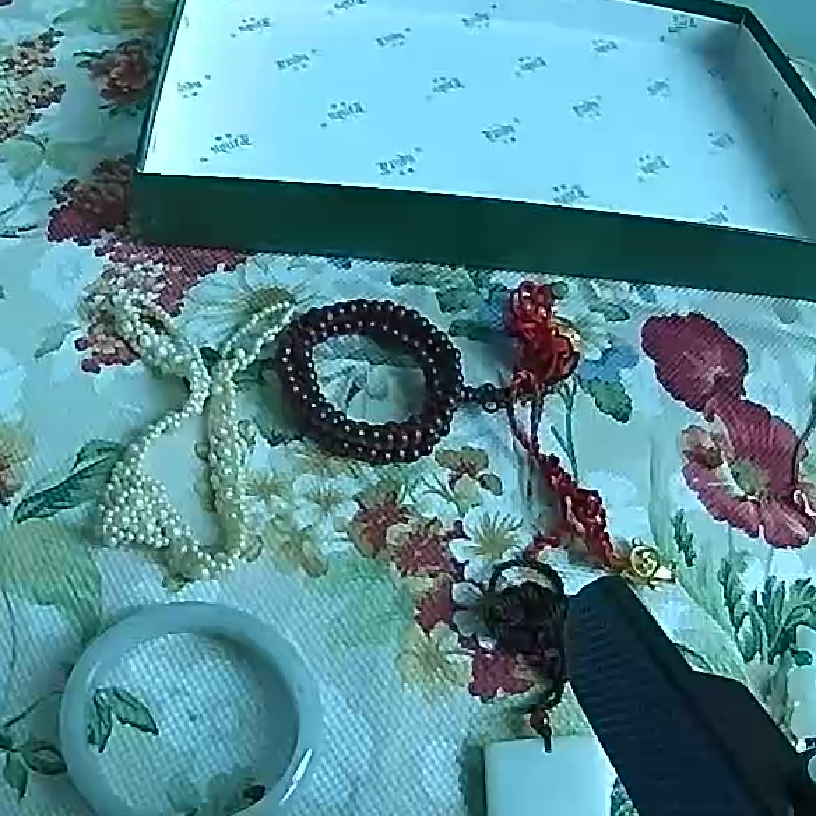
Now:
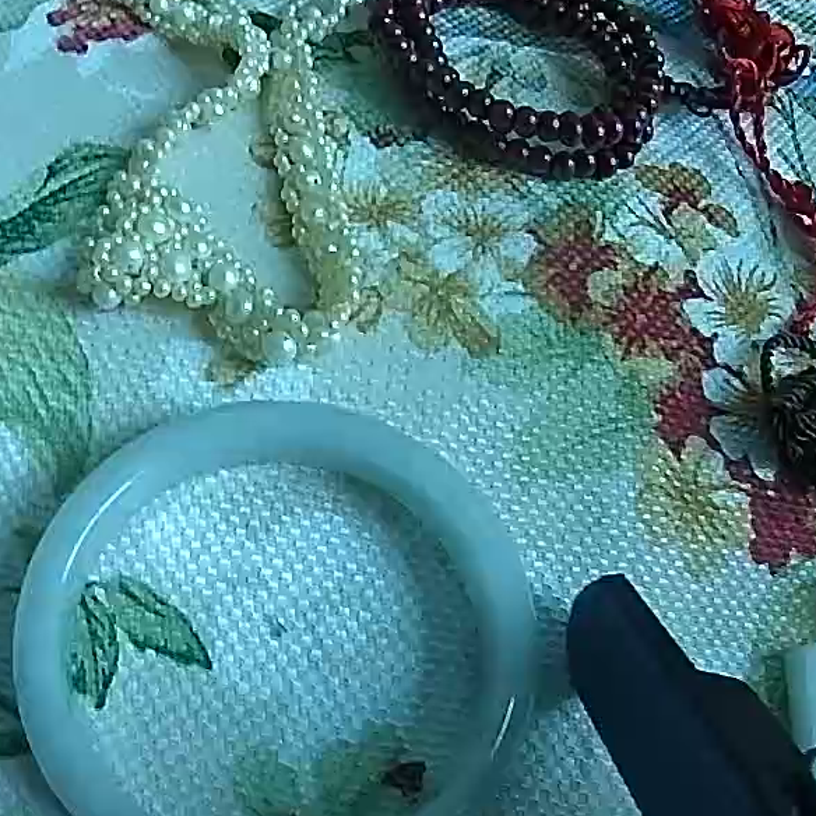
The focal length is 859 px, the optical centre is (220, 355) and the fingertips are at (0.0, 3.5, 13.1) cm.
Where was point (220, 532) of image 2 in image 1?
[166, 667]
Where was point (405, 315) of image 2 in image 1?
[274, 552]
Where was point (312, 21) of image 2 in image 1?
[239, 356]
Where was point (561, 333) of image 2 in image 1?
[364, 563]
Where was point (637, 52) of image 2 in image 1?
[444, 377]
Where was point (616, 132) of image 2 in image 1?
[416, 437]
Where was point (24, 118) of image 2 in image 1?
[62, 419]
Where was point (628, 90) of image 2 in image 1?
[434, 404]
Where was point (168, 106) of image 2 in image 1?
[147, 420]
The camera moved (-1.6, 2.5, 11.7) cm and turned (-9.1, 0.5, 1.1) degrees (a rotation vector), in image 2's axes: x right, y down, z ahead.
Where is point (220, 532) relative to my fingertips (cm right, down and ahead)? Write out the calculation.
In image 1: (166, 667)
Lens distortion: too large to triangulate
Estimated depth ≈ 12.1 cm
Right of the camera = (x − centre x) × depth / focal length = (220 − 220) × 12.1 / 859 = 0.0 cm
Down from the camera = (y − centre y) × depth / focal length = (532 − 355) × 12.1 / 859 = 2.5 cm
Offset = (right, down, depth) − fingertips = (0.0, 2.5, 12.1) − (0.0, 3.5, 13.1) = (0.0, -1.0, -1.0) cm
Between the fingers? maybe
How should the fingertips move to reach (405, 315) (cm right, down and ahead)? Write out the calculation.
In image 1: (274, 552)
Lens distortion: small
Corrected for the turn = (274, 552) rotated by (9.1, -0.5, -1.1) degrees = (268, 411)
Parallax in x = 268 − 405 = -137 px
Pixels from centre = 268 − 220 = 48 px
Depth = (focal length × move right − pixels from centre × move ahead) / parallax = (859 × (-1.6) − 48 × 11.7) / (-137) = (-1374.4 − 561.6) / (-137) = -1936 / (-137) = 14.1 cm
Right of the camera = (x − centre x) × depth / focal length = (405 − 220) × 14.1 / 859 = 3.0 cm
Down from the camera = (y − centre y) × depth / focal length = (315 − 355) × 14.1 / 859 = -0.7 cm
Offset = (right, down, depth) − fingertips = (3.0, -0.7, 14.1) − (0.0, 3.5, 13.1) = (3.0, -4.2, 1.0) cm
Between the fingers? no
